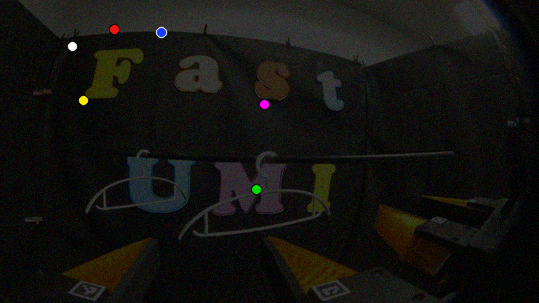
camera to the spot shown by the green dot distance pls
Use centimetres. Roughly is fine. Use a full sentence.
The depth of the spot shown by the green dot is 97 centimeters.
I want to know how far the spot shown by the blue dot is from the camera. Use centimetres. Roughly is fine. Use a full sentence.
The distance from the camera to the spot shown by the blue dot is 88 centimeters.
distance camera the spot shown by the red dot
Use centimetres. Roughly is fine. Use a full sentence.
In this image, the depth of the spot shown by the red dot is roughly 99 centimeters.
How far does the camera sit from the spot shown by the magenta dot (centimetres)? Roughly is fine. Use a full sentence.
The spot shown by the magenta dot sits 105 centimeters from the camera.
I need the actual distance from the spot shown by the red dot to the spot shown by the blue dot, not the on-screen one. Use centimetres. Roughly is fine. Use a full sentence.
The estimated distance from the spot shown by the blue dot to the spot shown by the red dot is 58 centimeters.
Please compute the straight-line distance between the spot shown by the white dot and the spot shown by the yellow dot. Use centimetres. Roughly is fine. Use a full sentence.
distance from the spot shown by the white dot to the spot shown by the yellow dot is roughly 44 centimeters
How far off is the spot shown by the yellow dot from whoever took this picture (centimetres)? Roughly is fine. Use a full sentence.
The range from the camera to the spot shown by the yellow dot is 70 centimeters.
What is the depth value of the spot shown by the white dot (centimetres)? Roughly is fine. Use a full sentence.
The camera is separated from the spot shown by the white dot by 66 centimeters.
